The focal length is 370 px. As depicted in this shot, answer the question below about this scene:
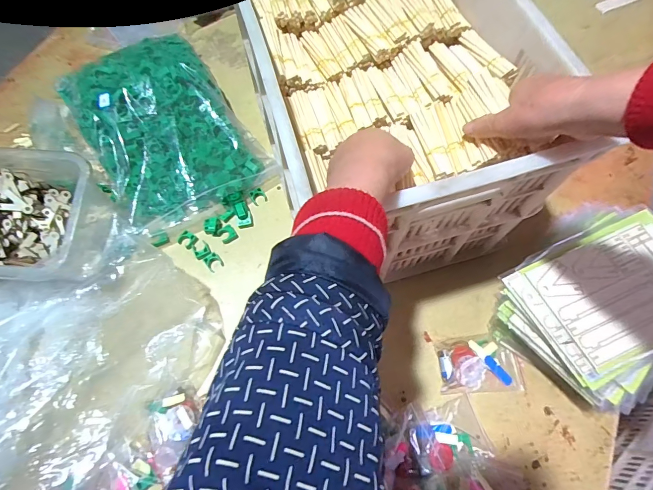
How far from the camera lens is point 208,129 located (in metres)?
0.599

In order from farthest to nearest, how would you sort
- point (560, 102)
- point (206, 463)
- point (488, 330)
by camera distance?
point (488, 330)
point (560, 102)
point (206, 463)

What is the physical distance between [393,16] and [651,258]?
1.484 ft

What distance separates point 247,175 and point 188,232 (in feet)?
0.445

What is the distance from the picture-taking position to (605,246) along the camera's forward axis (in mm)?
505

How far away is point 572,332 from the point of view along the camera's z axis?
0.459m

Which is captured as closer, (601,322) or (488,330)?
(601,322)

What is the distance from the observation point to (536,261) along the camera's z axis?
499 millimetres

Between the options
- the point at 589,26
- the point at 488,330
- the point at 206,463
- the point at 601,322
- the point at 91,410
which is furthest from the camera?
the point at 589,26

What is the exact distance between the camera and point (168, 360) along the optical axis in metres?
0.478

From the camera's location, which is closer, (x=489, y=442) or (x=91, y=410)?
(x=91, y=410)

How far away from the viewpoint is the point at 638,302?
47.5cm

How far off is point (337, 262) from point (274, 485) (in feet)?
0.367

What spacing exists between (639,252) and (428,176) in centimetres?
31.1

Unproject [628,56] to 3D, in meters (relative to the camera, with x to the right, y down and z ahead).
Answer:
(0.565, -0.355, 0.733)

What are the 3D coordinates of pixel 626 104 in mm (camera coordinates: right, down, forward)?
(196, -92, 255)

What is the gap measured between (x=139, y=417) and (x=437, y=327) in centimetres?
42.0

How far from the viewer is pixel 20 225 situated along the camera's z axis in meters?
0.523

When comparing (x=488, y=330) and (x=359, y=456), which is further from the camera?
(x=488, y=330)

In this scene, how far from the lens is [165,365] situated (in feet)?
1.555

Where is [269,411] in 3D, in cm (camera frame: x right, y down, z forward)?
(-2.5, 7.2, 15.9)

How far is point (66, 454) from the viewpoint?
374 millimetres

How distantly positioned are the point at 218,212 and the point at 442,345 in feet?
1.326
